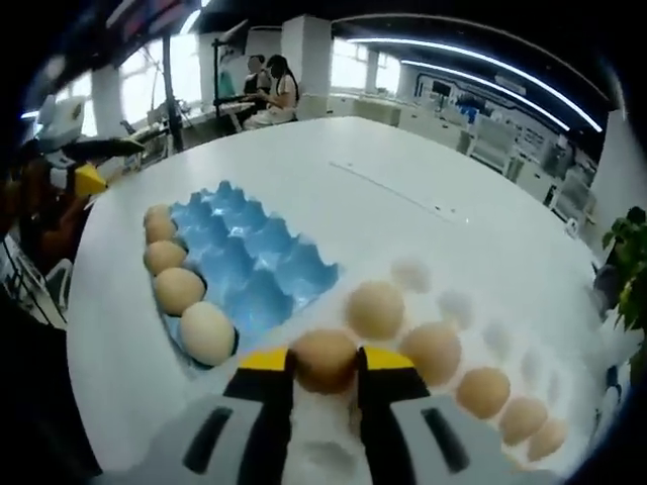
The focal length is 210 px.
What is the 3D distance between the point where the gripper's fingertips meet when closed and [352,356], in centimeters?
2.1

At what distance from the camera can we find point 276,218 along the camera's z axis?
0.210 metres

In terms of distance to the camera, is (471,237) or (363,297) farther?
(471,237)

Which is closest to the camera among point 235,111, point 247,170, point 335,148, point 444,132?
point 247,170

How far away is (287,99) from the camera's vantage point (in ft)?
5.564

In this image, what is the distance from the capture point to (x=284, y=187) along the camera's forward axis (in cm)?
32.6

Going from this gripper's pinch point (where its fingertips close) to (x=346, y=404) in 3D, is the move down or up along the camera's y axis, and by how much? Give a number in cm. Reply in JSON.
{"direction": "down", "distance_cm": 3.3}

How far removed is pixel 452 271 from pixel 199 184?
0.434 m

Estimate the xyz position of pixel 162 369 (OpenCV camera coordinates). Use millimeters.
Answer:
(-138, 100, 116)

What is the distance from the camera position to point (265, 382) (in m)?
0.072

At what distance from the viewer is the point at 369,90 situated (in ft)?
15.160

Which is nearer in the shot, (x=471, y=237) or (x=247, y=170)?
(x=471, y=237)

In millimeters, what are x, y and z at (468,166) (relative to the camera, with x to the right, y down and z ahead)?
(467, -276, 543)

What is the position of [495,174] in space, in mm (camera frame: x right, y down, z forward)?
(622, -279, 556)

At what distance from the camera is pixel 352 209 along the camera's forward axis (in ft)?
0.947

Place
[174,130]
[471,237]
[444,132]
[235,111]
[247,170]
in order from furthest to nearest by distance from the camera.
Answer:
[444,132] → [235,111] → [174,130] → [247,170] → [471,237]

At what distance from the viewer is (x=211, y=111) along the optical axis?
1.448 metres

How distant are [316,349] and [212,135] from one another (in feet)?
7.487

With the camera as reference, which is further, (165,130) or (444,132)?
(444,132)

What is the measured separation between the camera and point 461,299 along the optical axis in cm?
15.4

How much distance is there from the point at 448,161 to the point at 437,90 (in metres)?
5.173

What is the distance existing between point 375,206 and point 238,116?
2.158m

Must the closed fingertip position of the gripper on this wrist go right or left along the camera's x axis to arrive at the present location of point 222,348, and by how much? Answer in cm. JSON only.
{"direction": "left", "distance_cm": 7.5}

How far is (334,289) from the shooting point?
0.156 m

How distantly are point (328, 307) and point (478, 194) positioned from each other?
45.8cm

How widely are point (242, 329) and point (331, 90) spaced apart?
5.510 m

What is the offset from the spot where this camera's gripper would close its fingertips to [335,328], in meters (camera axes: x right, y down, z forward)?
(-0.006, -0.003, 0.005)
